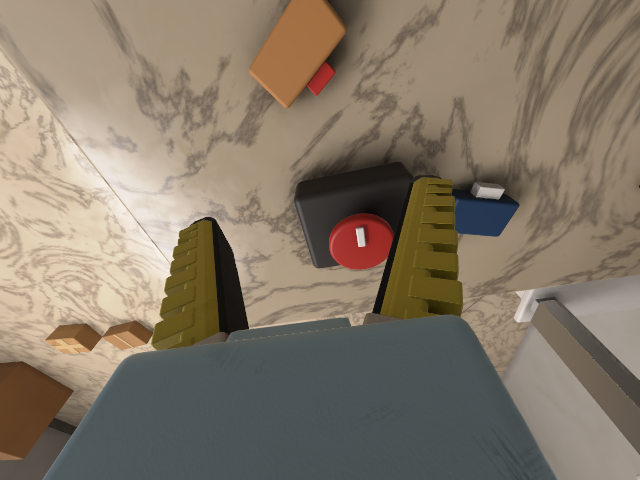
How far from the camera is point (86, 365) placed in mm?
2121

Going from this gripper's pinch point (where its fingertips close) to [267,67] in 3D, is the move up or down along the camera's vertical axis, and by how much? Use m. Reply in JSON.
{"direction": "up", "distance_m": 0.136}

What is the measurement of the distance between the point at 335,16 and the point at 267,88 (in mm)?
76

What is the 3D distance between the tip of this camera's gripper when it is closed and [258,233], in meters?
0.221

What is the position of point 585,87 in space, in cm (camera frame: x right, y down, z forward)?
(26.5, -15.2, 24.1)

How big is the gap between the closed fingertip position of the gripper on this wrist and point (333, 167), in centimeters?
16.7

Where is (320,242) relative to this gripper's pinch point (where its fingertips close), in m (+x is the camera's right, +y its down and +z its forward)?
(0.005, 0.015, 0.152)

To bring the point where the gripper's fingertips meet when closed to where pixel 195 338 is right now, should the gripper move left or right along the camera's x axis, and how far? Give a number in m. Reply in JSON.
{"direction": "left", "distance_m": 0.032}

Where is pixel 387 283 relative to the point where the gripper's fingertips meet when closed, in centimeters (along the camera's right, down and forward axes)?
(2.5, 2.6, -6.6)

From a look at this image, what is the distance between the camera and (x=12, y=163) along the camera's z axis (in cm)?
106.1

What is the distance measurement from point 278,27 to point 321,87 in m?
0.054

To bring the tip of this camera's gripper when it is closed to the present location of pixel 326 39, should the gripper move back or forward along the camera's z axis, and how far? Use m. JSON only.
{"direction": "forward", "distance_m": 0.056}

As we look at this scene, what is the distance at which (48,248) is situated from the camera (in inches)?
52.92

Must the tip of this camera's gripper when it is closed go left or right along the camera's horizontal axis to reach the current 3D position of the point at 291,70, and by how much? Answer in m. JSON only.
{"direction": "left", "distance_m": 0.021}

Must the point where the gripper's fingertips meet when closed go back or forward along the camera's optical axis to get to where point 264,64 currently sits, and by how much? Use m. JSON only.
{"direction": "forward", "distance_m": 0.066}

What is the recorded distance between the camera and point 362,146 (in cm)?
27.3

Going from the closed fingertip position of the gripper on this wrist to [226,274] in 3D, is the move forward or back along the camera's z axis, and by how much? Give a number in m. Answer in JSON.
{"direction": "back", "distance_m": 0.036}

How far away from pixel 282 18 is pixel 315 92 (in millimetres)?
56

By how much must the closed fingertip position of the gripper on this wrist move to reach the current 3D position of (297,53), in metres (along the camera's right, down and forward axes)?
(-0.015, -0.144, 0.061)

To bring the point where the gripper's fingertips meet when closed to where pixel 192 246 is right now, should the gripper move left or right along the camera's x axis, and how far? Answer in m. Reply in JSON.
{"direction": "left", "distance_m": 0.055}
